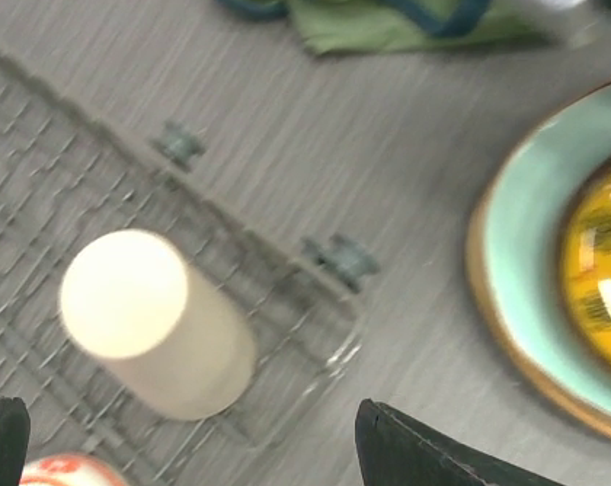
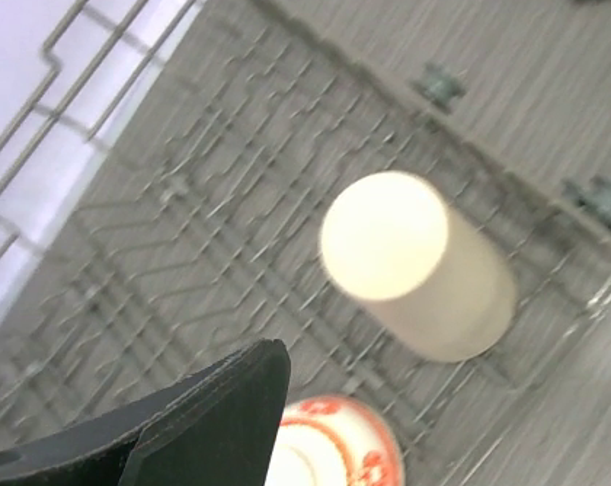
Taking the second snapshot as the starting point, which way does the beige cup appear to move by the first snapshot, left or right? left
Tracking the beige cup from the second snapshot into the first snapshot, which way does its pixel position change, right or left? left
